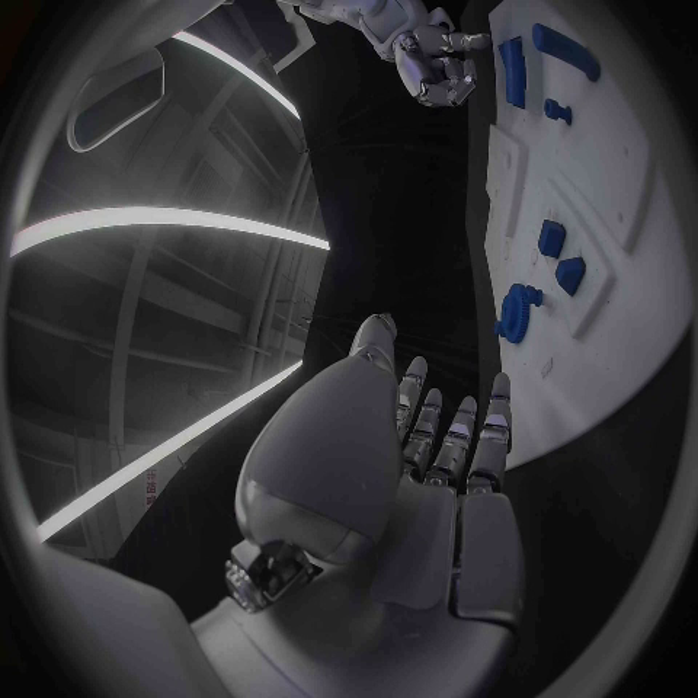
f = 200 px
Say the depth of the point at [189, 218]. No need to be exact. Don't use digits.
One hundred ten centimetres
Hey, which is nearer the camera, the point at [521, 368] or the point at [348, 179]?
The point at [521, 368]
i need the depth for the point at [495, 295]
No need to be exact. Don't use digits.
Twenty-nine centimetres
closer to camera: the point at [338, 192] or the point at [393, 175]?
The point at [393, 175]
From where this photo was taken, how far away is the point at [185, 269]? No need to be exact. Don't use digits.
One hundred seventy-four centimetres
